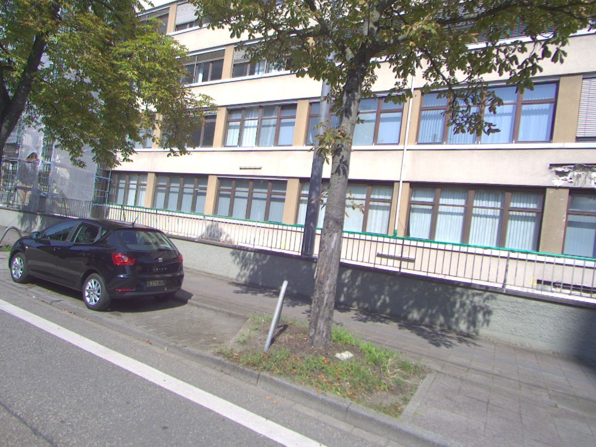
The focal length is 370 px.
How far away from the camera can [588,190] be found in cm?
1437

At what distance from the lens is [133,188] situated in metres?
27.4

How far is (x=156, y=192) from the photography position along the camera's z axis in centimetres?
2579

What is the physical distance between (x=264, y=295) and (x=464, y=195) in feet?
38.3

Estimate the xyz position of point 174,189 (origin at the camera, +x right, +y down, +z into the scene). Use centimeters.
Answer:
(-865, -227, 2521)

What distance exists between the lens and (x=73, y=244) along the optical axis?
6346 millimetres

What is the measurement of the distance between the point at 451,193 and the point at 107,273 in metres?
15.0

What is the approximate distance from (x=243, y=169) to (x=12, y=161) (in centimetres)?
1857

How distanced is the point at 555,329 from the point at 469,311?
1.38 meters

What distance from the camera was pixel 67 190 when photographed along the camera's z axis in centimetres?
2614

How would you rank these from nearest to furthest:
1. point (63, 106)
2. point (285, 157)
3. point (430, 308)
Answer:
point (430, 308) → point (63, 106) → point (285, 157)

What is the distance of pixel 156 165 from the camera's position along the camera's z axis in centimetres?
2550

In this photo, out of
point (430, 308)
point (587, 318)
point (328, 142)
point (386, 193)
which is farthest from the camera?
point (386, 193)

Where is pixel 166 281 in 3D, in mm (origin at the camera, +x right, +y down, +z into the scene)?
(-2260, 956, 6174)

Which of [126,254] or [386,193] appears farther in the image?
[386,193]

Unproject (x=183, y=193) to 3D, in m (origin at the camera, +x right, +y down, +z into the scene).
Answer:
(-7.87, -1.98, 24.82)

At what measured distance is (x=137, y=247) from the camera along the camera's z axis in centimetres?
614

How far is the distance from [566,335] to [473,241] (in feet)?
32.4

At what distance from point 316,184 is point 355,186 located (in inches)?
361

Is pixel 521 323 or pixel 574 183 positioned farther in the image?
pixel 574 183

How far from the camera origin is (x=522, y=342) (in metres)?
7.04

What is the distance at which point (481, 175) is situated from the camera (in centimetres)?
1587

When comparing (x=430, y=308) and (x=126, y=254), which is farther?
(x=430, y=308)
